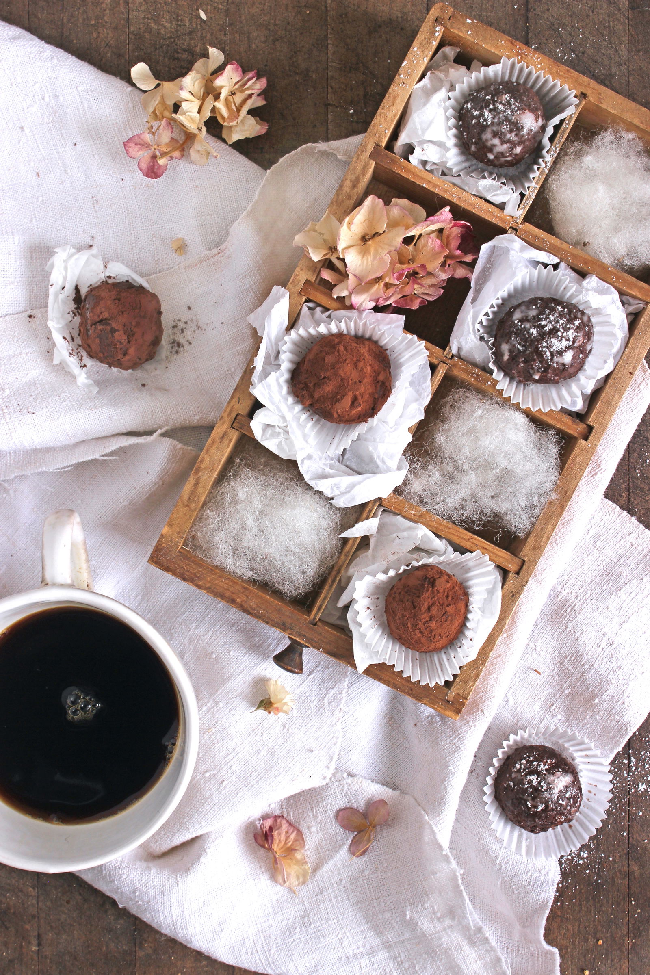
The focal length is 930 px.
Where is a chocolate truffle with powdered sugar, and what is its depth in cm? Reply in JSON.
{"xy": [543, 340], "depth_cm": 30.4}
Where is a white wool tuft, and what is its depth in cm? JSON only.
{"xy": [484, 465], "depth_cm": 32.7}
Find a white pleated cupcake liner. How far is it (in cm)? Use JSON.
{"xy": [362, 329], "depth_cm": 31.1}
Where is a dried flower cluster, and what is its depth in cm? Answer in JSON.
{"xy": [391, 252], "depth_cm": 30.7}
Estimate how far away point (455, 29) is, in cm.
31.2
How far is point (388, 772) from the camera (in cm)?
37.1
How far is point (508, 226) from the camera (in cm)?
31.3
